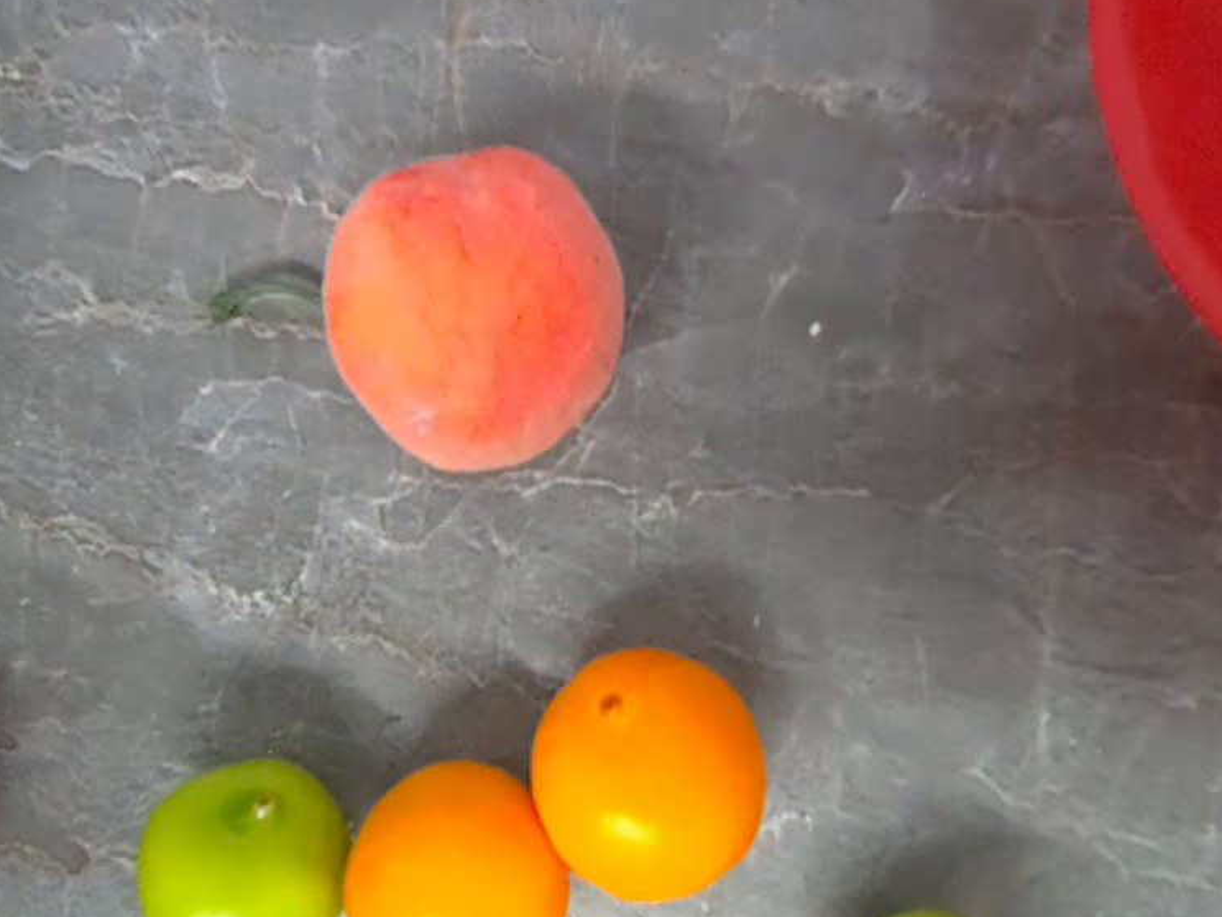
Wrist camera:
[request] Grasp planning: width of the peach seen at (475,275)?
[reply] 3.8 cm
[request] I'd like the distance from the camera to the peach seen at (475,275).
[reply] 13.7 cm
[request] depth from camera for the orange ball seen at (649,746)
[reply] 14.9 cm
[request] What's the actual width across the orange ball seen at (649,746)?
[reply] 3.2 cm
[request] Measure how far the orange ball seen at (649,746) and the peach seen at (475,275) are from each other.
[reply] 6.3 cm
